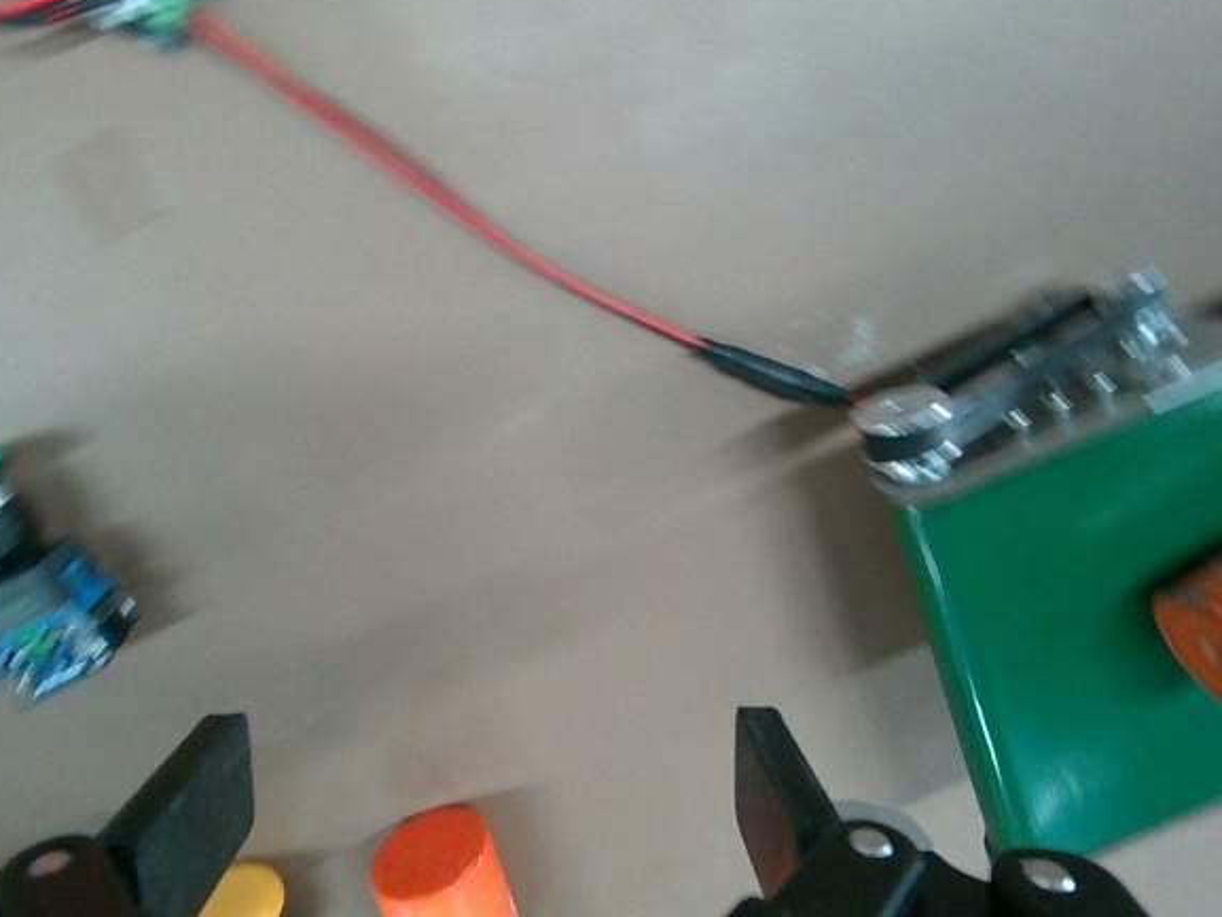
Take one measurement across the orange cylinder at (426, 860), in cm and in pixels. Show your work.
Actual size: about 4.7 cm
Endpoints: (373, 860), (498, 860)
Size in pixels = 498 - 373 = 125 px
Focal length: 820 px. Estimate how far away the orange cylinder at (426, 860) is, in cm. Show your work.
Depth = focal length * actual size / size in pixels = 820 * 4.7 / 125 = 30.8 cm
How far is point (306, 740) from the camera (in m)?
0.31
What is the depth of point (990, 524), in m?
0.25
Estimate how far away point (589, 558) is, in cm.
30.8
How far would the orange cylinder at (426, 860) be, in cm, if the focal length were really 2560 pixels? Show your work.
Depth = focal length * actual size / size in pixels = 2560 * 4.7 / 125 = 96.3 cm
